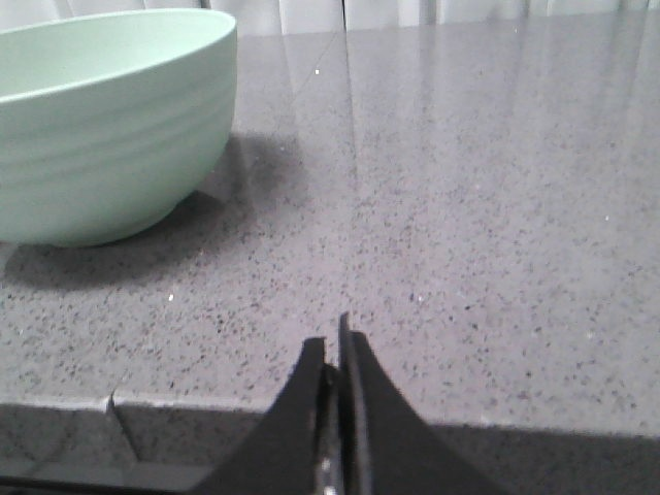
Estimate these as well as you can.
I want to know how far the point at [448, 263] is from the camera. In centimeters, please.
23.9 centimeters or so.

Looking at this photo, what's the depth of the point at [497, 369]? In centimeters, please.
Approximately 18.3 centimeters.

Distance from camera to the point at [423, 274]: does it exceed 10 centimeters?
Yes.

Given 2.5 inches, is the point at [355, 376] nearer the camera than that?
No.

